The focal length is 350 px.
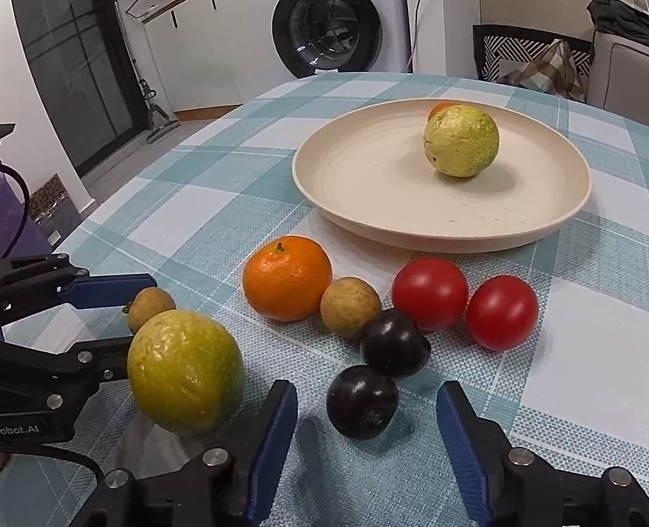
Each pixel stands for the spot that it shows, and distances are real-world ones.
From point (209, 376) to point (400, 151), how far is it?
0.215 metres

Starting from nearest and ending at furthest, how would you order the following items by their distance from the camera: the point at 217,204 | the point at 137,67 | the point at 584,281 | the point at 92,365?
the point at 92,365
the point at 584,281
the point at 217,204
the point at 137,67

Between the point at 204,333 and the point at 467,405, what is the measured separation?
0.090m

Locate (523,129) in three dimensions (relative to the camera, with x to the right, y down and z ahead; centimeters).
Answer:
(15.3, -11.3, 23.0)

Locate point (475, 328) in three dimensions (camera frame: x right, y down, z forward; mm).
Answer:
(57, 24, 120)

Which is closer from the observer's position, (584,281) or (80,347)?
(80,347)

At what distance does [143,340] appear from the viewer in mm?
111

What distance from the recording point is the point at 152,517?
0.058 m

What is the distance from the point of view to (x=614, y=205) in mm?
178

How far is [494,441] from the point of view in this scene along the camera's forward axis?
0.236 ft

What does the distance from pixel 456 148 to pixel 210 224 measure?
0.570 feet

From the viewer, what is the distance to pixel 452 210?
0.193m

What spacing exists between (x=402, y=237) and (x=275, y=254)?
56 mm

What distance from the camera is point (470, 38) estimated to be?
114.5cm

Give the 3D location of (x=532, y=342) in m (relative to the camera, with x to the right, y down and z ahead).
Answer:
(0.089, 0.032, 0.126)

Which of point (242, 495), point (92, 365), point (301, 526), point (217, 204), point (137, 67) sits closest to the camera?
point (242, 495)

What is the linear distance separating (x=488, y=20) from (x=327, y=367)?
1.710m

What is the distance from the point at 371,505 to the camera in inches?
3.80

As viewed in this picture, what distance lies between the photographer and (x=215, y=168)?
0.316 meters

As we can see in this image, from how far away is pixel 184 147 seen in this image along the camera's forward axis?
1.288 feet

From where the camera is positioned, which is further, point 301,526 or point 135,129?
point 135,129

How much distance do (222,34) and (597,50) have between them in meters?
1.652

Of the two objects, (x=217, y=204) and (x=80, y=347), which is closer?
(x=80, y=347)
